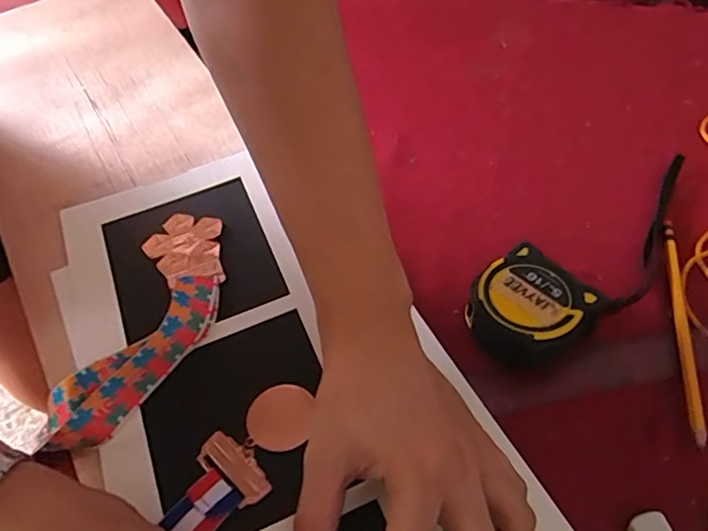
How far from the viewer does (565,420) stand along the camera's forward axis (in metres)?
0.311

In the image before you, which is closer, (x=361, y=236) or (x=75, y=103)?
(x=361, y=236)

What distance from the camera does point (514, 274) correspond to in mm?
331

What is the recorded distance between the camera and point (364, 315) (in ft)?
0.908

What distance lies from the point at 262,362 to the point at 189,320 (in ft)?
0.264

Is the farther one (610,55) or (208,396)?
(610,55)

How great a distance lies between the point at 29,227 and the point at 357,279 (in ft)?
0.908

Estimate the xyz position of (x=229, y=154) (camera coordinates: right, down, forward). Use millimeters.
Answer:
(-95, -84, 457)

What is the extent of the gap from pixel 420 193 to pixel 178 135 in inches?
7.94

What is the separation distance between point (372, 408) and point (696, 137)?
347mm

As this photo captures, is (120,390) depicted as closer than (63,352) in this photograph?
Yes

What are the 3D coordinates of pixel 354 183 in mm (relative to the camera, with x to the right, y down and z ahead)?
(1, -42, 298)

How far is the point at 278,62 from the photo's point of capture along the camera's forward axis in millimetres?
298

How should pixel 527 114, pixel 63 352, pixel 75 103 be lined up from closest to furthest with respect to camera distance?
pixel 63 352 → pixel 527 114 → pixel 75 103

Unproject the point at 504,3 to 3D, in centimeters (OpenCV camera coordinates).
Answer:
(14.5, -24.9, 55.7)

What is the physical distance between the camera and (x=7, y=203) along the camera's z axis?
449mm

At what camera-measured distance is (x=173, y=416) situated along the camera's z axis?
392 millimetres

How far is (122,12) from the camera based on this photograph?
23.74 inches

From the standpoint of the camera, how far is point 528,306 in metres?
0.316

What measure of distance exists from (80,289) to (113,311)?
1.34 inches

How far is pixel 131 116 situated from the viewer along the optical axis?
50.0 centimetres

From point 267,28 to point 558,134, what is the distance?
25.5 centimetres

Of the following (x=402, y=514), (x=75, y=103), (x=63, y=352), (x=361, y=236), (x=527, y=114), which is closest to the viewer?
(x=402, y=514)
